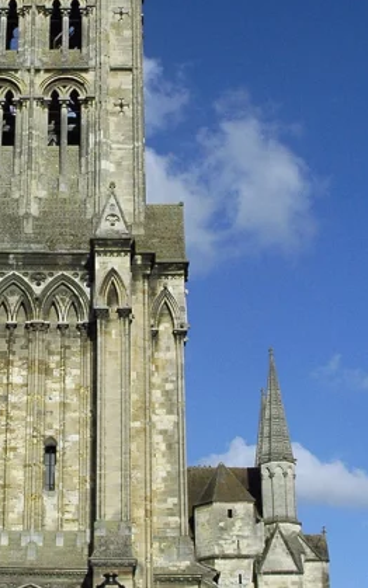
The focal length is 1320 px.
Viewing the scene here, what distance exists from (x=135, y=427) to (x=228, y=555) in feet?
122

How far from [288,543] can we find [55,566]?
4152 centimetres

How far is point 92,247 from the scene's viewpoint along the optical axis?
2981 cm

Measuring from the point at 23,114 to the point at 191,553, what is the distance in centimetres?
1152

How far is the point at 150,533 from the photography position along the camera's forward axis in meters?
28.8

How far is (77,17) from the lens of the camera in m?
34.4

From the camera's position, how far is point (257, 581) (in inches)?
2622

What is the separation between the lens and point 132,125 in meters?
32.4

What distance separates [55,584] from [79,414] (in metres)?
3.79

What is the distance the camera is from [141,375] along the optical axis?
2965 centimetres

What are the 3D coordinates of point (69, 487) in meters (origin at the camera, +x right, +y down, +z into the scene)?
(-2.49, 4.19, 28.83)

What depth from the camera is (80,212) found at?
31.6 m

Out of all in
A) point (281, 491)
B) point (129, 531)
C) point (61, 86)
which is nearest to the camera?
point (129, 531)

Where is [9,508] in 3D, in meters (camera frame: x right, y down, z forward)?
(-3.78, 4.62, 28.58)

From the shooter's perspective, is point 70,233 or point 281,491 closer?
point 70,233

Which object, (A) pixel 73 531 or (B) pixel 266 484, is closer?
(A) pixel 73 531

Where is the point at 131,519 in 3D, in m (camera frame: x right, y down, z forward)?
(-1.12, 4.74, 28.08)

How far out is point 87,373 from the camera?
29.6 m

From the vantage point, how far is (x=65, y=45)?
3371cm

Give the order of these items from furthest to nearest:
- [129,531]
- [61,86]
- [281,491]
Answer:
1. [281,491]
2. [61,86]
3. [129,531]

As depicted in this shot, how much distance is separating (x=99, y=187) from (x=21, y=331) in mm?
4225

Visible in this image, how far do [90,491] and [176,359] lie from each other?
3872mm
